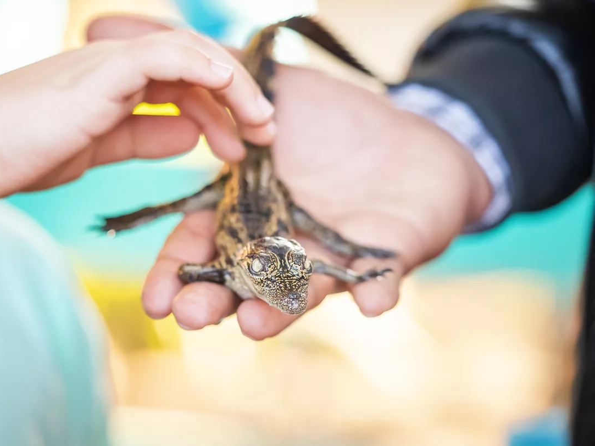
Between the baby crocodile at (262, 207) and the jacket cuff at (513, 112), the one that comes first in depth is the baby crocodile.
